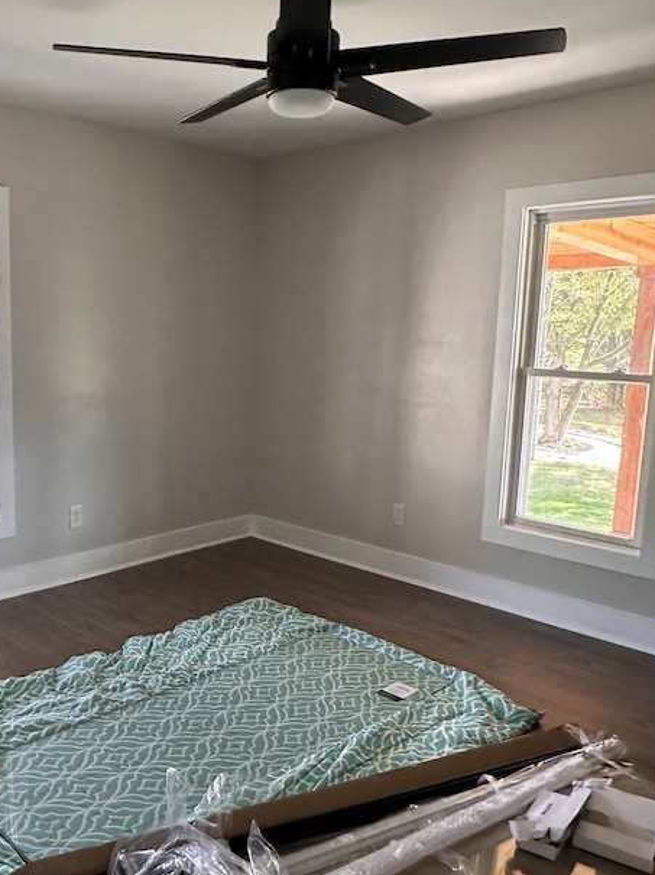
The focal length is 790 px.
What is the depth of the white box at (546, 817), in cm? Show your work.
Edges: (579, 783), (541, 858)
Physical size ≈ 19.5 cm
Size in pixels = √((579 − 541)² + (858 − 783)²) = 84 px
Distance from the camera = focal length × physical size ÷ size in pixels = 790 × 19.5 ÷ 84 = 183.4 cm
